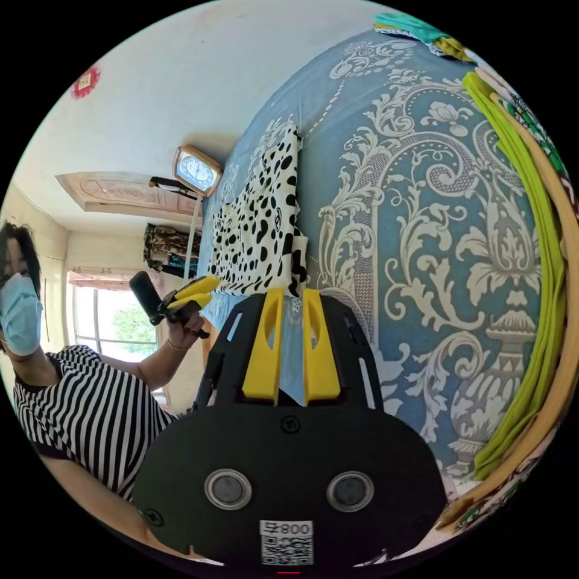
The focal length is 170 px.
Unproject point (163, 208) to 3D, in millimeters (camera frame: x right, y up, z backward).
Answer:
(-1644, 1133, -1697)

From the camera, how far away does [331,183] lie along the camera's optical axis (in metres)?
0.189

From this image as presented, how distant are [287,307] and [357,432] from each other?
0.649 feet

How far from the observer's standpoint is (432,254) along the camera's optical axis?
0.324 ft

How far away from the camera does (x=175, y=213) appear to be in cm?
185.5

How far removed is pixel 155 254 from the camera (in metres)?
1.962

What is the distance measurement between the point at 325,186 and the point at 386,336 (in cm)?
19.7

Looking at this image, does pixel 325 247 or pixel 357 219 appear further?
pixel 325 247

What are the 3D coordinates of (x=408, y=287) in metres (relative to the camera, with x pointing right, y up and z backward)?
(0.094, 0.006, -0.114)

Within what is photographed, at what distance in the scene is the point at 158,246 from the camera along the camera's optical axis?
1.933 m

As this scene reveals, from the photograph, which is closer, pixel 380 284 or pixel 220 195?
pixel 380 284

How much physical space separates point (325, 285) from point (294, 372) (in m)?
0.123

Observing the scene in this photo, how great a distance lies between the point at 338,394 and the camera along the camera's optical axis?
6.1 cm

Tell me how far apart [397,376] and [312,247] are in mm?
171

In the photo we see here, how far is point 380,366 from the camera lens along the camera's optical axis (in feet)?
0.407

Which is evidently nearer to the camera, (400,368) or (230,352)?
(230,352)

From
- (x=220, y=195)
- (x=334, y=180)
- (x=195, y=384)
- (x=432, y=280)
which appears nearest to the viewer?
(x=432, y=280)

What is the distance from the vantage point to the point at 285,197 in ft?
0.763

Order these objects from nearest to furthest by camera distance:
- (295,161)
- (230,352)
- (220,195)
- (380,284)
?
(230,352)
(380,284)
(295,161)
(220,195)

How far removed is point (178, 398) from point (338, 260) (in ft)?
14.461

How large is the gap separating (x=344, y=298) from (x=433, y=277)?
0.284 feet

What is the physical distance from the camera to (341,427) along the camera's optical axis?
1.70 inches

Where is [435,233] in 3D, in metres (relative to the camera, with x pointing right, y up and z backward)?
(0.113, 0.048, -0.096)
